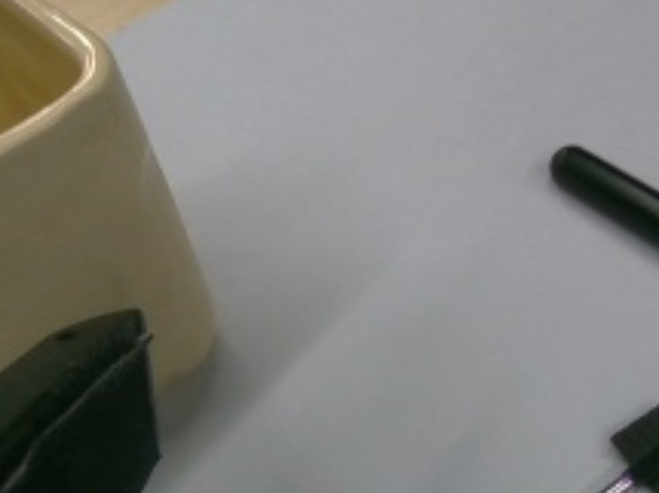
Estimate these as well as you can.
Point (96, 258) has a depth from the camera of 156mm.
Seen from the camera, point (262, 163) lies at a depth of 277mm.
Looking at point (151, 71) and point (412, 323), the camera sits closer to point (412, 323).
Point (262, 163) lies at a distance from point (151, 71) of about 84mm.
Point (412, 323) lies at a distance from point (268, 264) of about 57mm.
